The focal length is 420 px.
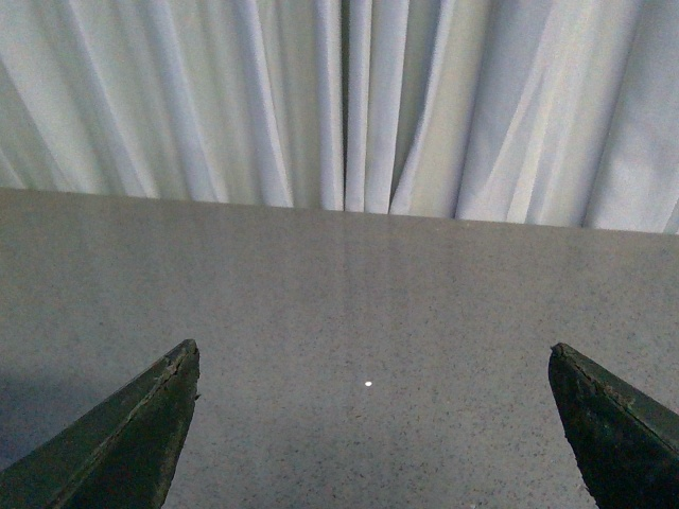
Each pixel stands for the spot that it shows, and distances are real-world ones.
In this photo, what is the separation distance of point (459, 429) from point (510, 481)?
2.04 inches

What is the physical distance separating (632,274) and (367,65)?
1.403 feet

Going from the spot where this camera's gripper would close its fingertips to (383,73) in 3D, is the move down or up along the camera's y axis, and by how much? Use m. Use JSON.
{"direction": "up", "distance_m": 0.264}

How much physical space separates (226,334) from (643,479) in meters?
0.421

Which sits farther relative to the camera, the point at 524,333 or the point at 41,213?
the point at 41,213

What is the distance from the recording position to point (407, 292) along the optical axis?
50.9 centimetres

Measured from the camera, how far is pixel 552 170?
58.8cm

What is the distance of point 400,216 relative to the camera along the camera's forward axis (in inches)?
26.80

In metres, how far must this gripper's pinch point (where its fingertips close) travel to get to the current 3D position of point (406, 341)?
0.346

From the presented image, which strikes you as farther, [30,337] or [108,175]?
[108,175]

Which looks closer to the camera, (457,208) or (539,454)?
(539,454)

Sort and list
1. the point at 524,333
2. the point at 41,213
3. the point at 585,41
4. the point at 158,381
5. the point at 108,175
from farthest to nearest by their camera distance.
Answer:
the point at 108,175
the point at 41,213
the point at 585,41
the point at 524,333
the point at 158,381

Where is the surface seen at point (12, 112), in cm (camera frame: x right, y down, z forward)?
(-57.2, -25.6, 73.1)

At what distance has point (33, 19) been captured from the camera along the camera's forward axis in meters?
0.656

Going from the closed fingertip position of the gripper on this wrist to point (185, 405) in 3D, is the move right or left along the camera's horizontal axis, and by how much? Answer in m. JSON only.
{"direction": "left", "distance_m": 0.041}

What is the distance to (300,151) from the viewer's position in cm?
67.6

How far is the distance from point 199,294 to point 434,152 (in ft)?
1.249

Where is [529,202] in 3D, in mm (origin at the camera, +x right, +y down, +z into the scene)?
(280, -85, 620)

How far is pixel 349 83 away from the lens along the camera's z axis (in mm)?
572

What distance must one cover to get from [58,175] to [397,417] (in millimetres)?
779

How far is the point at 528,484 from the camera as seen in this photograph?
0.306 meters

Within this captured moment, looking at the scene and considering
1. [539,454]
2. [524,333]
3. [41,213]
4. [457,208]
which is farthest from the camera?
[41,213]

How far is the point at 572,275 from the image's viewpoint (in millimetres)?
528

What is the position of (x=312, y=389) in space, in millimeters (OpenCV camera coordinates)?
(-25, 119, 386)

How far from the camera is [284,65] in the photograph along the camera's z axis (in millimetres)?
604

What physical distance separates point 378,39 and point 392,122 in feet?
0.346

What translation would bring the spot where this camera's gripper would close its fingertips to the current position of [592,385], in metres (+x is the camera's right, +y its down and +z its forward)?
(0.042, 0.002, -0.018)
